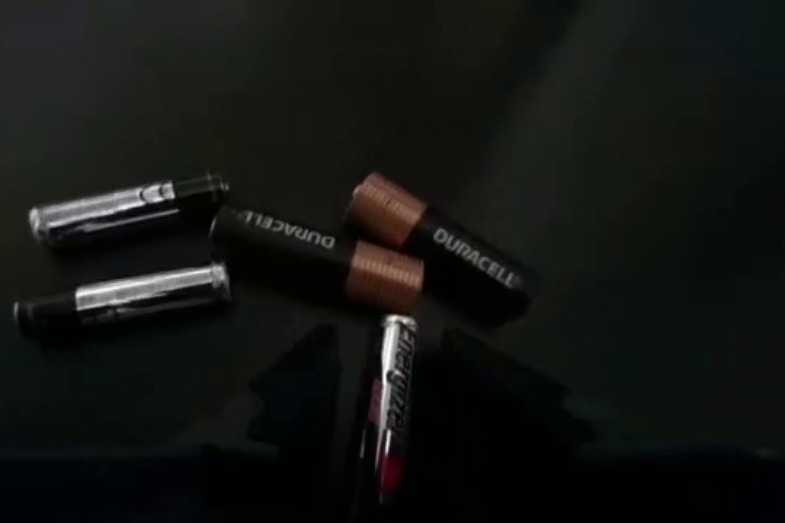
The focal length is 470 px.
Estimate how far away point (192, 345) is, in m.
0.094
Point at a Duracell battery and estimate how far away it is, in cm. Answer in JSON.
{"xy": [321, 263], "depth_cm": 9.7}
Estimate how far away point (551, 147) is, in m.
0.124
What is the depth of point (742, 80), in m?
0.145
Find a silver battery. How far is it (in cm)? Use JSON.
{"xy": [125, 298], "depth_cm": 9.2}
